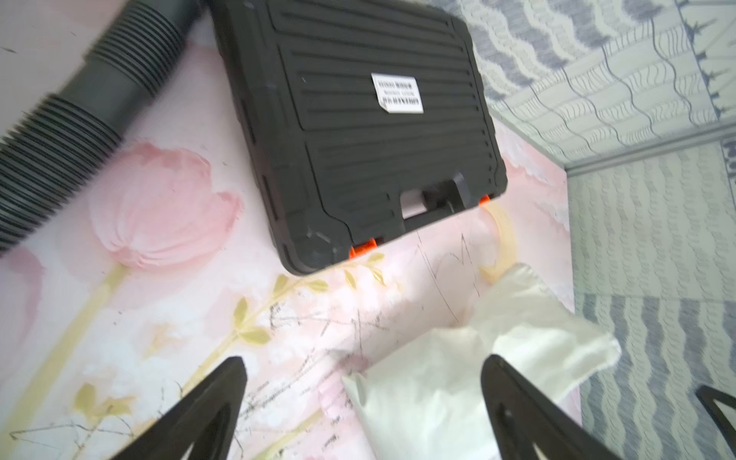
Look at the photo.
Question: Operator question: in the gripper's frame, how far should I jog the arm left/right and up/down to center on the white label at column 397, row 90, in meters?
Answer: You'd move 0.040m to the right and 0.082m up.

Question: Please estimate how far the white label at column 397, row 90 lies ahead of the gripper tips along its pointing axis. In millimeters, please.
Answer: Estimated 275mm.

